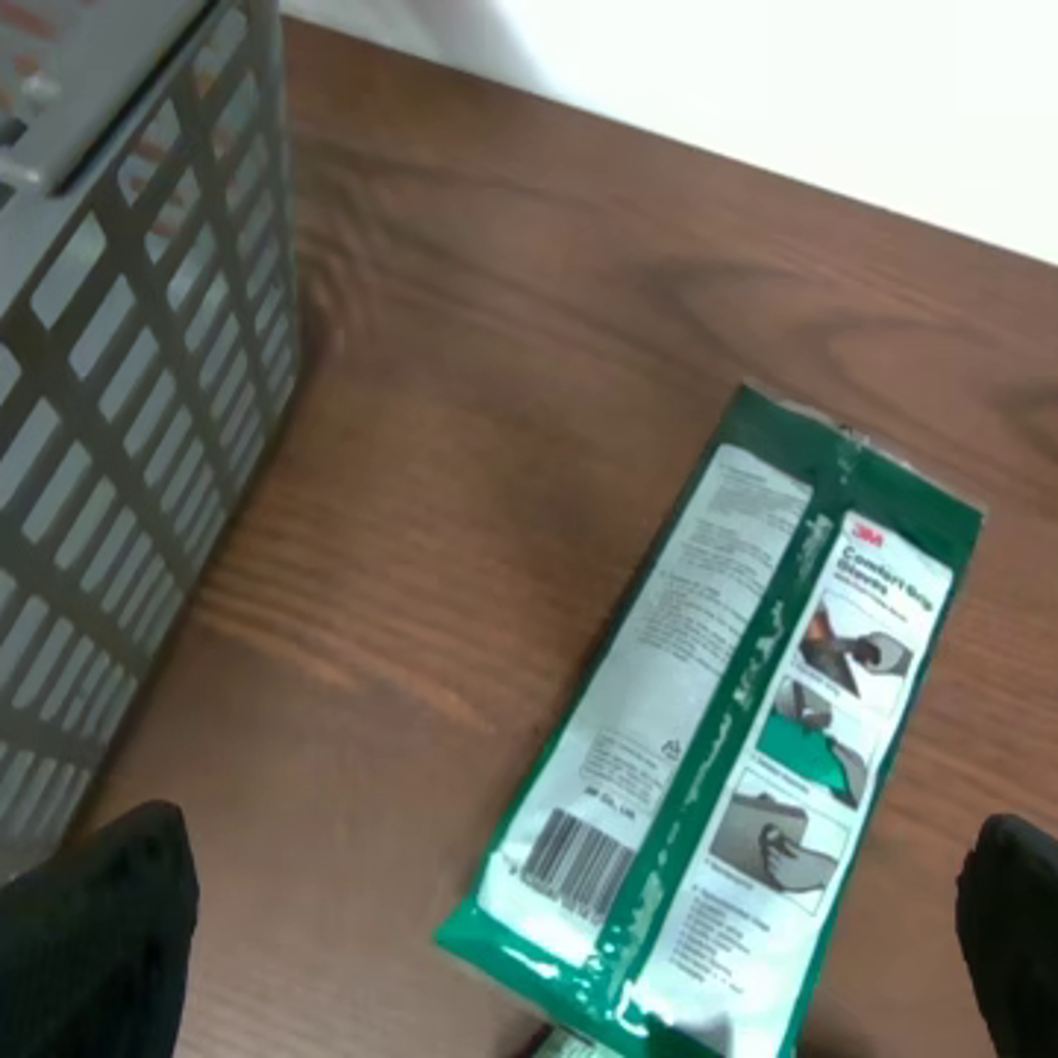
The breadth of the barcode is about 35 millimeters.
The actual distance between the long green packet located at <648, 909> and the barcode located at <574, 868> is close to 32 millimeters.
